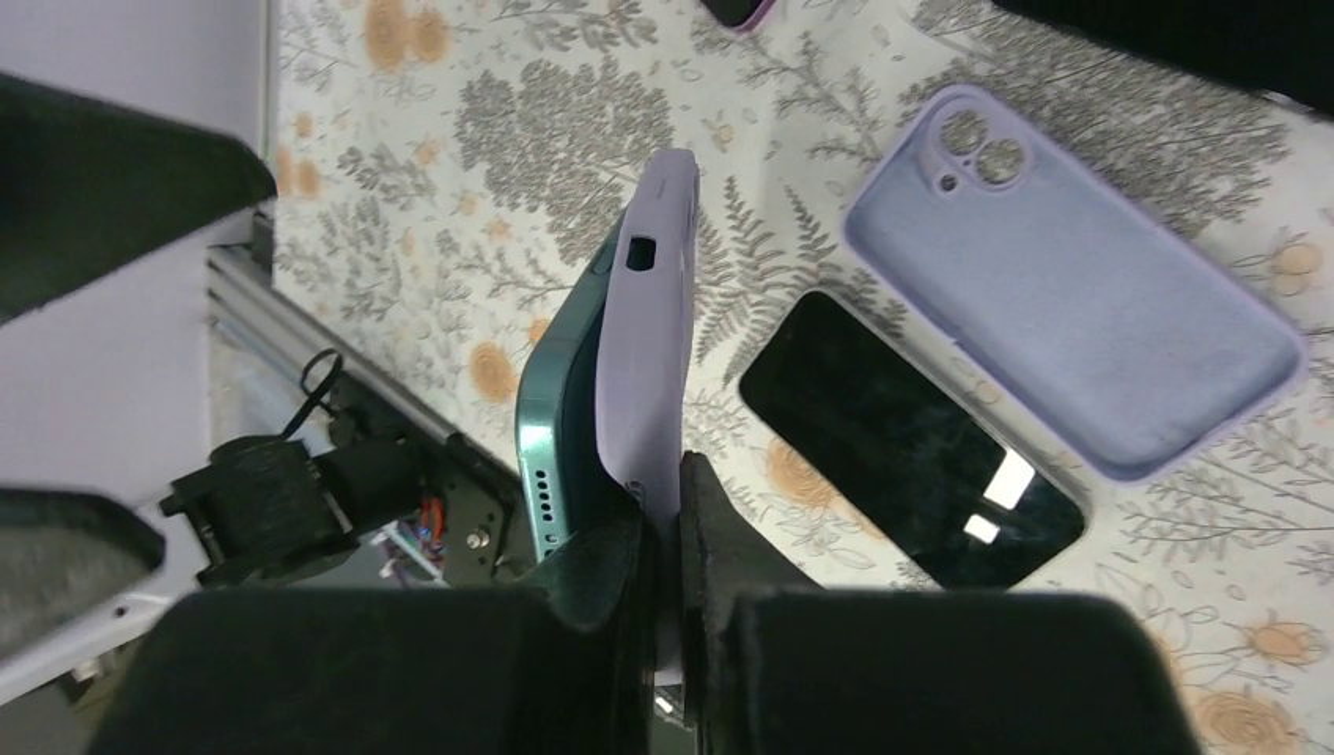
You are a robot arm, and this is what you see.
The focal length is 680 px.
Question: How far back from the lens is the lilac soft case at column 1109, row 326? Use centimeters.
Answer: ~24.1 centimeters

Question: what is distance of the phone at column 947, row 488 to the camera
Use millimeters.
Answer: ~283 millimeters

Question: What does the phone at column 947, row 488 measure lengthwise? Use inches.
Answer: ~5.6 inches

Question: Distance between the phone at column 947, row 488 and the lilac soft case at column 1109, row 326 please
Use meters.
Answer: ~0.087 meters

